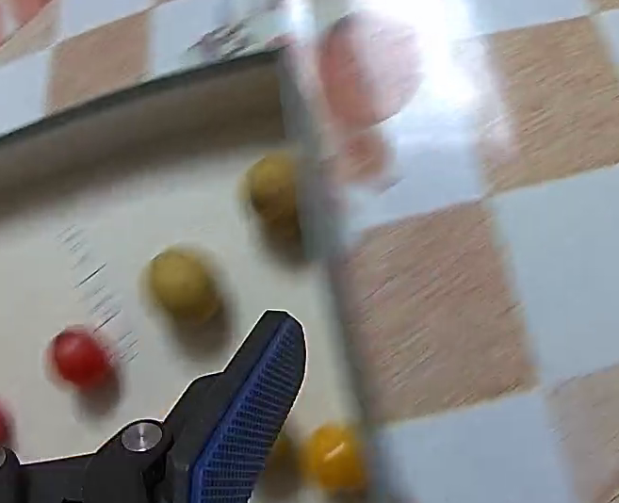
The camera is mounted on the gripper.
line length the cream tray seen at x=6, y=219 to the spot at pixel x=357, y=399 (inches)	6.9
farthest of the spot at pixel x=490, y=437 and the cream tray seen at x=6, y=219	cream tray seen at x=6, y=219
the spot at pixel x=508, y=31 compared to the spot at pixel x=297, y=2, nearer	spot at pixel x=508, y=31
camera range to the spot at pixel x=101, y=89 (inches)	10.0
